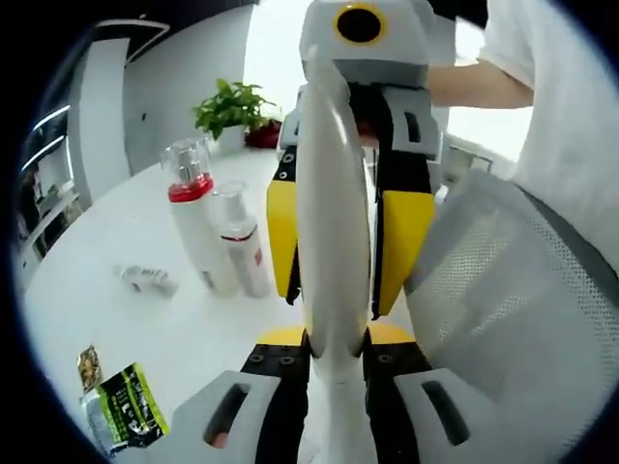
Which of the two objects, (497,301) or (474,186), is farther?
(474,186)

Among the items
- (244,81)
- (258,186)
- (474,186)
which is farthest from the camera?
(244,81)

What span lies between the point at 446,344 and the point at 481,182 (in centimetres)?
18.4

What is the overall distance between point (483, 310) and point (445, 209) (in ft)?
0.424

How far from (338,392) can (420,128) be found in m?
0.192

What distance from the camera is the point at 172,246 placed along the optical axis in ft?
0.869

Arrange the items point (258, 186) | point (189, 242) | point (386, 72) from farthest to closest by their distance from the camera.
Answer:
1. point (258, 186)
2. point (189, 242)
3. point (386, 72)

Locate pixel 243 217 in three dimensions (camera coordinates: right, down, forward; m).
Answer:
(-0.069, -0.017, 0.156)

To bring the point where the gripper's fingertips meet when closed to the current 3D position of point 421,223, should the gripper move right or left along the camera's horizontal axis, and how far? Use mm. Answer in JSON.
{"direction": "right", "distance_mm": 38}

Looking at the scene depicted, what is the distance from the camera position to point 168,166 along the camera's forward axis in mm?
102

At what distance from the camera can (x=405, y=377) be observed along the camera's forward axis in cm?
5.7

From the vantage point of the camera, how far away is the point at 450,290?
0.636ft

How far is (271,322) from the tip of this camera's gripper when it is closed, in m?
0.089

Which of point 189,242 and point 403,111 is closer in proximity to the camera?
point 403,111

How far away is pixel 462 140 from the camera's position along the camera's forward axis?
5.830 feet

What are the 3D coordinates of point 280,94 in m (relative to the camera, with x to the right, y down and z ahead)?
(-0.515, -1.549, 1.764)

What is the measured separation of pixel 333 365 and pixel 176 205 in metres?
0.163

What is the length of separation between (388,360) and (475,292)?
6.31 inches

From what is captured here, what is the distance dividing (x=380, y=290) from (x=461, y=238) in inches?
7.05

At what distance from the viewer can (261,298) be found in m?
0.209

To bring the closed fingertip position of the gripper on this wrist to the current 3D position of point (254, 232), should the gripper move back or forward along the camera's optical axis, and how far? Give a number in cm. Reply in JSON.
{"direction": "forward", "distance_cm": 4.6}

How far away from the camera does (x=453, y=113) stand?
5.482 ft

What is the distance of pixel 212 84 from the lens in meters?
1.573

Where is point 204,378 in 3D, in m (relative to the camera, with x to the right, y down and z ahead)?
(-0.110, 0.125, 0.125)

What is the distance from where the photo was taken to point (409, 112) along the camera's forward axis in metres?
0.090

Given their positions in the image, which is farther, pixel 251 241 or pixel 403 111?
pixel 251 241

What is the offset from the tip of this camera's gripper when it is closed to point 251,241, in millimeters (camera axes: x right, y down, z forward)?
(-64, -48, 44)
